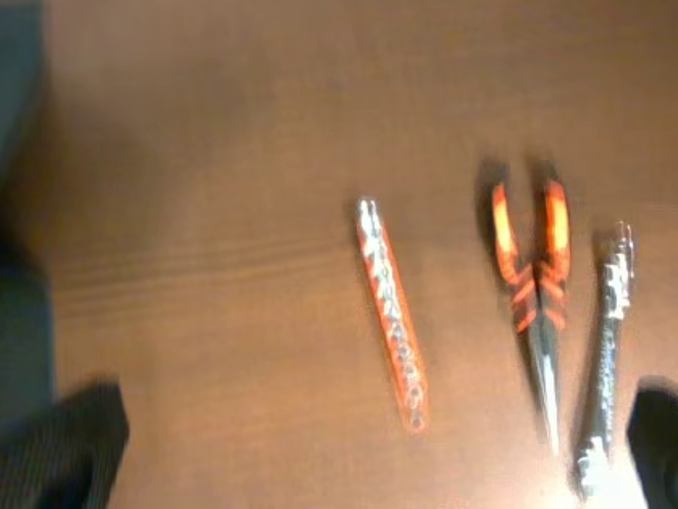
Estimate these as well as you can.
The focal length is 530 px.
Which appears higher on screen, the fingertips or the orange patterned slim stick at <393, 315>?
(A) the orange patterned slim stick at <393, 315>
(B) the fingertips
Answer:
A
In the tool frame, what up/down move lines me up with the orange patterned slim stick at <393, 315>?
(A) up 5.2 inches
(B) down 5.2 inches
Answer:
B
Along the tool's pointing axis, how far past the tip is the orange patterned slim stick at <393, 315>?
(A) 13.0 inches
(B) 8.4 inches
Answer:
B
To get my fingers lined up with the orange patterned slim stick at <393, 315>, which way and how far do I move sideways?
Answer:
right 0.4 inches
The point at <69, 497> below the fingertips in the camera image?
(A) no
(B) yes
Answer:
B
